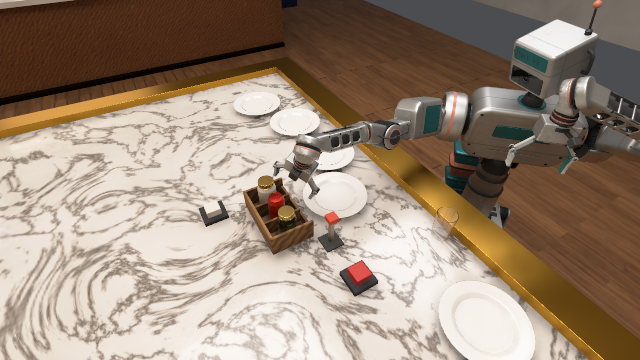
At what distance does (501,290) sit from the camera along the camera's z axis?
3.280ft

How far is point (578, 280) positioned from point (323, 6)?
20.209ft

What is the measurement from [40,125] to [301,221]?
147.6 cm

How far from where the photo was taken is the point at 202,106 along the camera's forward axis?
5.983ft

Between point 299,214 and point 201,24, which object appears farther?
point 201,24

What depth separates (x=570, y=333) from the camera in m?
0.896

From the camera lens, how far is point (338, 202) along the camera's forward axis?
1.286 m

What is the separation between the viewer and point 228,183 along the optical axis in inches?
53.89

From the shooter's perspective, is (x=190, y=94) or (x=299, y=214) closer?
(x=299, y=214)

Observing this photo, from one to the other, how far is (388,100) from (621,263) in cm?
247.4

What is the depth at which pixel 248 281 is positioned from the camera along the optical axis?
3.408 ft

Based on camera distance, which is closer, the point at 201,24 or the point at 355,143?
the point at 355,143

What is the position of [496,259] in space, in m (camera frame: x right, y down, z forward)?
(0.575, 0.259, 1.057)

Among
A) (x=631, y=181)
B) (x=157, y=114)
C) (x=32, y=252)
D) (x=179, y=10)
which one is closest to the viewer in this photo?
(x=32, y=252)

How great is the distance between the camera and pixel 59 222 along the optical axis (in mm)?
1210

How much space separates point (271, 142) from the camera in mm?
1581

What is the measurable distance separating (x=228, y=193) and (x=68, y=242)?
569 mm

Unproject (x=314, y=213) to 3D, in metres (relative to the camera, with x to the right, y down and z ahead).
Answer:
(-0.021, 0.129, 1.250)

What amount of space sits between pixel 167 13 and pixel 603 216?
15.908ft

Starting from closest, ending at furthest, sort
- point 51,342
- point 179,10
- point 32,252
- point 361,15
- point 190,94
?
point 51,342 → point 32,252 → point 190,94 → point 179,10 → point 361,15

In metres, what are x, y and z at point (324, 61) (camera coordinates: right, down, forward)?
(0.063, -1.647, 4.510)

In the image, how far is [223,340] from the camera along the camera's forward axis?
0.906 m

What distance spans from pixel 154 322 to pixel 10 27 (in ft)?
13.435
